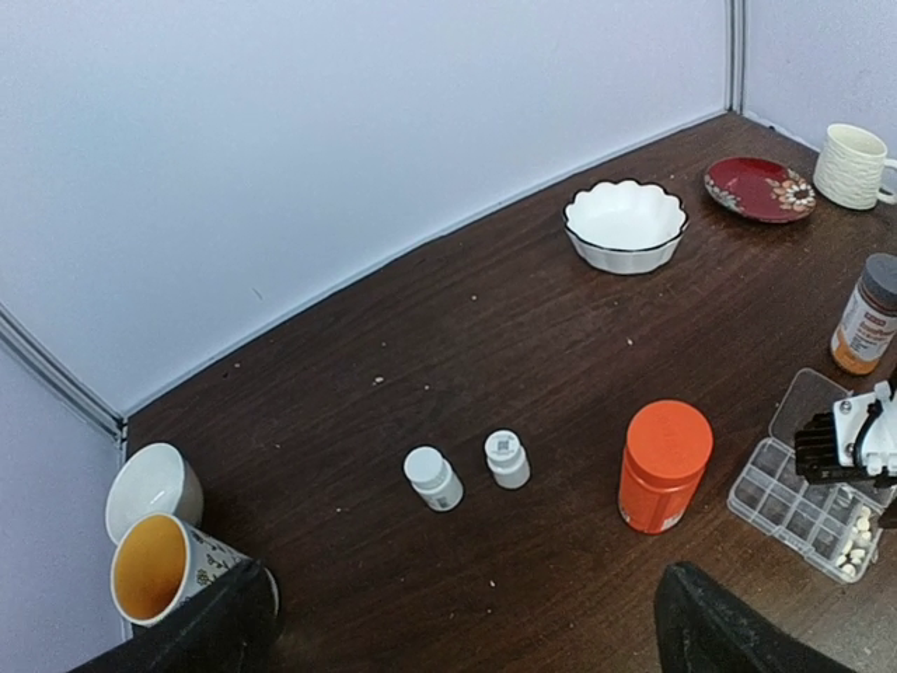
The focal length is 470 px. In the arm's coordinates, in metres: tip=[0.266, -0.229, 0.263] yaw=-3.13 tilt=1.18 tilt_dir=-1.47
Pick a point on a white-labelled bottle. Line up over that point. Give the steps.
White-labelled bottle: pixel (430, 476)
Spot straight below the gripper: (547, 667)
Error right in the image ~ -0.069 m
Error up in the image ~ 0.134 m
Image right, in the arm's axes = (cos(yaw), sin(yaw)) = (cos(-3.13), sin(-3.13)) = (-1.000, -0.012)
Image up, in the arm's axes = (-sin(yaw), cos(yaw)) = (0.012, -1.000)
Move = error right * image right + error up * image up = -0.069 * (-1.000, -0.012) + 0.134 * (0.012, -1.000) = (0.071, -0.133) m
Target = tip + move = (0.266, -0.229) + (0.071, -0.133) = (0.337, -0.362) m
Length of the move = sqrt(0.071**2 + (-0.133)**2) = 0.151 m
Lined up before moving (within 0.02 m)? 0.151 >= 0.02, so no
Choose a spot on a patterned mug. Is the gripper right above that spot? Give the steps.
Patterned mug: pixel (166, 560)
Spot straight below the gripper: (547, 667)
Error right in the image ~ -0.280 m
Error up in the image ~ 0.054 m
Image right, in the arm's axes = (cos(yaw), sin(yaw)) = (cos(-3.13), sin(-3.13)) = (-1.000, -0.012)
Image up, in the arm's axes = (-sin(yaw), cos(yaw)) = (0.012, -1.000)
Move = error right * image right + error up * image up = -0.280 * (-1.000, -0.012) + 0.054 * (0.012, -1.000) = (0.281, -0.051) m
Target = tip + move = (0.266, -0.229) + (0.281, -0.051) = (0.547, -0.280) m
Length of the move = sqrt(0.281**2 + (-0.051)**2) = 0.286 m
Lined up (within 0.02 m)? 0.286 >= 0.02, so no
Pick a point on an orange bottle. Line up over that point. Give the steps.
Orange bottle: pixel (670, 435)
Spot straight below the gripper: (547, 667)
Error right in the image ~ 0.089 m
Error up in the image ~ 0.111 m
Image right, in the arm's axes = (cos(yaw), sin(yaw)) = (cos(-3.13), sin(-3.13)) = (-1.000, -0.012)
Image up, in the arm's axes = (-sin(yaw), cos(yaw)) = (0.012, -1.000)
Move = error right * image right + error up * image up = 0.089 * (-1.000, -0.012) + 0.111 * (0.012, -1.000) = (-0.088, -0.112) m
Target = tip + move = (0.266, -0.229) + (-0.088, -0.112) = (0.178, -0.341) m
Length of the move = sqrt((-0.088)**2 + (-0.112)**2) = 0.142 m
Lined up before moving (within 0.02 m)? 0.142 >= 0.02, so no
